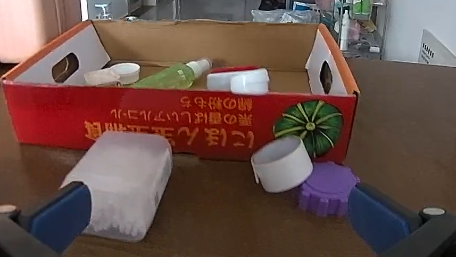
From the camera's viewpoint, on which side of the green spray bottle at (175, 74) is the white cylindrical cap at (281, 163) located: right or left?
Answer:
right
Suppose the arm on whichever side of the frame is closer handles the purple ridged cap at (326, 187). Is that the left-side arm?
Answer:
no
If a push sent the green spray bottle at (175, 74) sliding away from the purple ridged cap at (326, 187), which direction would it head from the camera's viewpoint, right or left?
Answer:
left
